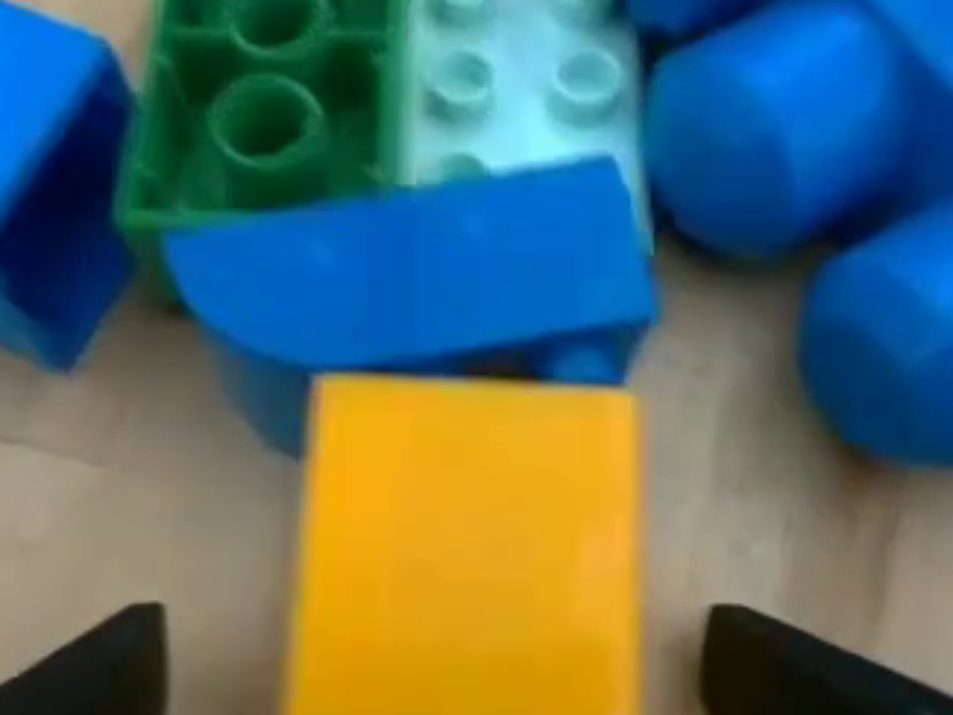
> To aim at the small blue brick at pixel (467, 276), where should the TCP go, across and up or down?
right: 1 millimeter; up: 42 millimeters
> To aim at the green brick at pixel (265, 130), where should the TCP go, across and up or down?
left: 21 millimeters; up: 56 millimeters
> How far forward, along the gripper's axis, is the green brick at pixel (265, 130) from the tips of the jaws?
around 30 millimeters
